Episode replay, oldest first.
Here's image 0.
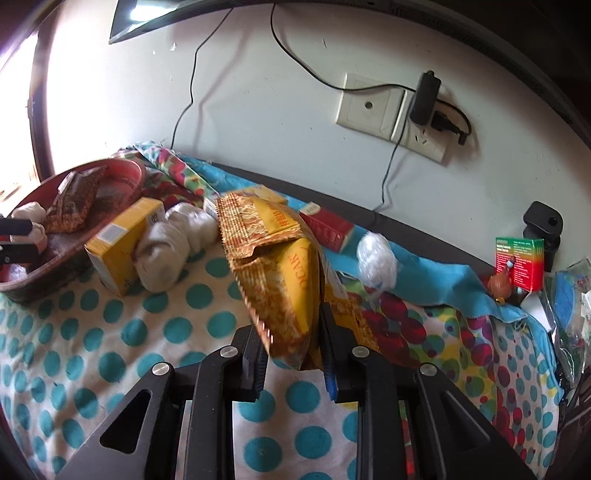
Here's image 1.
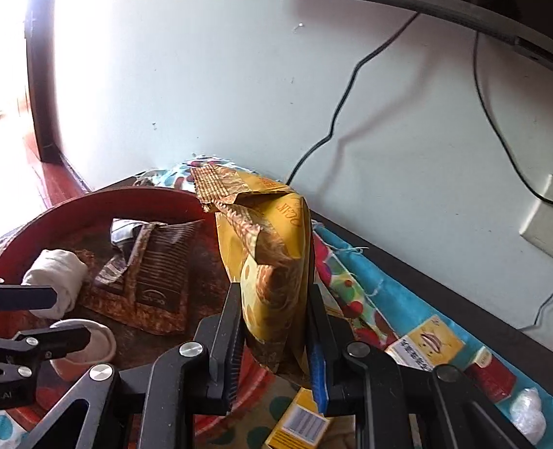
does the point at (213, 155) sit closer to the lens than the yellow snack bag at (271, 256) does no
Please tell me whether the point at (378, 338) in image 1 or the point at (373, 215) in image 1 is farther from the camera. the point at (373, 215) in image 1
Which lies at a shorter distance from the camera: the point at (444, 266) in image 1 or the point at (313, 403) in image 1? the point at (313, 403) in image 1
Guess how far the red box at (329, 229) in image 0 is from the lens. 241 millimetres
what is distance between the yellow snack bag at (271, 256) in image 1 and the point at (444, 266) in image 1 362 millimetres
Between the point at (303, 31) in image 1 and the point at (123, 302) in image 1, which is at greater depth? the point at (303, 31) in image 1
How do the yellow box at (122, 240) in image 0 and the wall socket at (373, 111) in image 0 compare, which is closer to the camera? the yellow box
